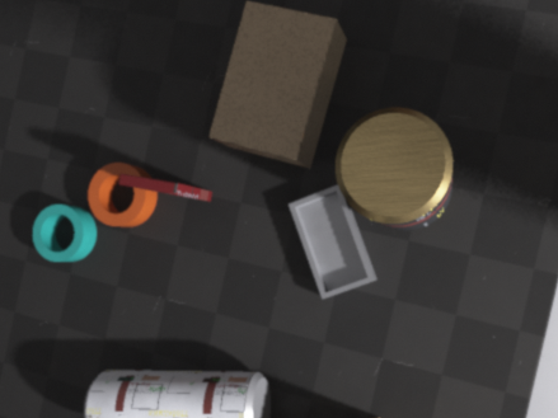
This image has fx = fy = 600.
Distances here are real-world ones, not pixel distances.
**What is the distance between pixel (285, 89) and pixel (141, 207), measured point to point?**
152 millimetres.

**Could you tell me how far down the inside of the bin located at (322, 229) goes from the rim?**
12 millimetres.

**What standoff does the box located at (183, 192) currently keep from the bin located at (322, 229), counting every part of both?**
69 millimetres.

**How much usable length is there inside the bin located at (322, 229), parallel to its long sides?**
69 millimetres.

